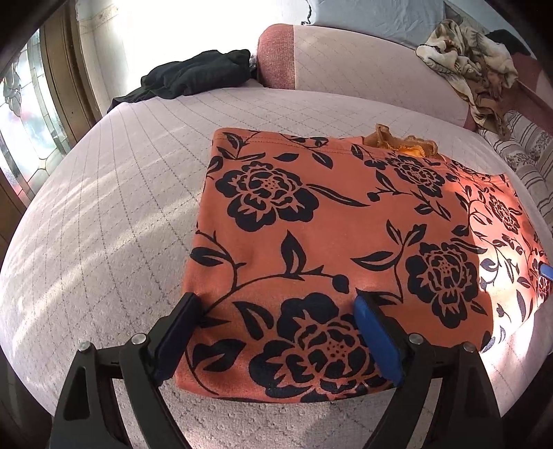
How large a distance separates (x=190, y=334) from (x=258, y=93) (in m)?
0.510

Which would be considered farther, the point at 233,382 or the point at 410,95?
the point at 410,95

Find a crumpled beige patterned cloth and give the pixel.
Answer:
[473, 62]

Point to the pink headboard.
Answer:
(345, 58)

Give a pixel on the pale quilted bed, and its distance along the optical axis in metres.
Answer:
(103,214), 0.181 metres

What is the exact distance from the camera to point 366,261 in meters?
0.127

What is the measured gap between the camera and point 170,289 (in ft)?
0.442

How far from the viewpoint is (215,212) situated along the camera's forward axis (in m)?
0.147

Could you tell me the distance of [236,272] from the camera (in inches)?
4.75

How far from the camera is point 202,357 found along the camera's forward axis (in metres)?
0.091

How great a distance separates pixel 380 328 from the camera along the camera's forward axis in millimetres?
78

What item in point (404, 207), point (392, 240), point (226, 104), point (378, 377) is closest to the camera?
point (378, 377)

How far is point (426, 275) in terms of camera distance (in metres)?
0.118

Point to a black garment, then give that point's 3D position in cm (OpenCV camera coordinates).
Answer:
(197,76), at (-18.7, -37.8, 37.1)

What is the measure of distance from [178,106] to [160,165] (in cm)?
25.6

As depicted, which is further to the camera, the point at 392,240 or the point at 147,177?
the point at 147,177

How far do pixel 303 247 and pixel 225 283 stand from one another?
5.3cm

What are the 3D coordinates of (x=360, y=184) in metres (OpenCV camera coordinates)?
(0.076, -0.046, 0.176)

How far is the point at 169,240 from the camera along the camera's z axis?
6.33 inches

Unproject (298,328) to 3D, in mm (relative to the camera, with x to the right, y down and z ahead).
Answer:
(12, 49, 103)
